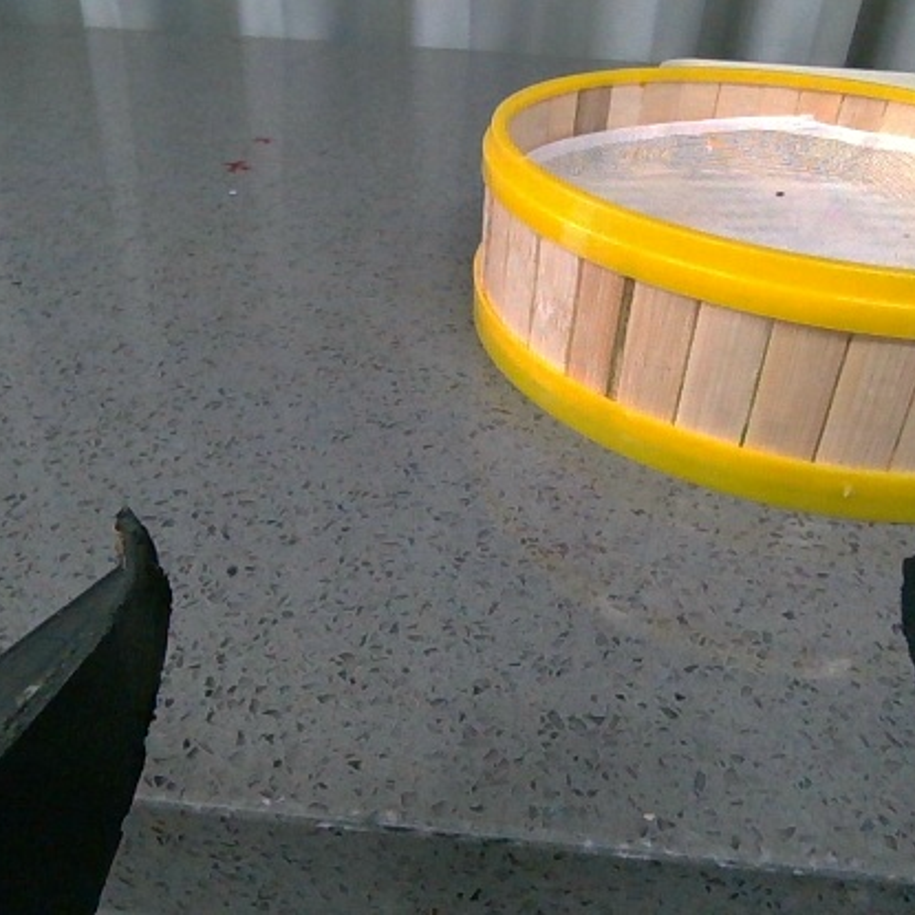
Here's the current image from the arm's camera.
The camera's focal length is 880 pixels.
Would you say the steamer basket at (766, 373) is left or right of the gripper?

right

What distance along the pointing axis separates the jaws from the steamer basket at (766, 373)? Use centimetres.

10.8 centimetres

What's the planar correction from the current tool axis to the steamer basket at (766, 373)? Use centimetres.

6.8 centimetres to the right; 3.1 centimetres down

